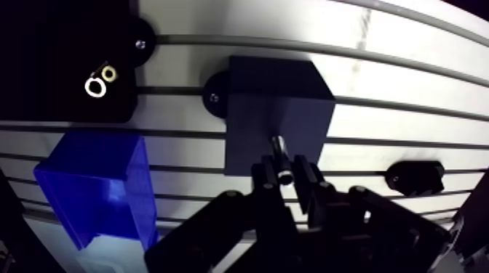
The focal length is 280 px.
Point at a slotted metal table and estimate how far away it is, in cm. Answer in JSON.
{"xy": [407, 79], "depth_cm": 24.2}
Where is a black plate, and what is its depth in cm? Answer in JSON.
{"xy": [50, 44], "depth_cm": 21.1}
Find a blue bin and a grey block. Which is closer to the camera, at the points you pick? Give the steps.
Blue bin: pixel (109, 197), depth ~ 35.5 cm
Grey block: pixel (276, 102), depth ~ 18.1 cm
Compare the depths: 18.1 < 35.5
Answer: grey block
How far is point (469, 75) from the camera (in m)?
0.242
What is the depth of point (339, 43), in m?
0.223
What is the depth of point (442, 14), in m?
0.197
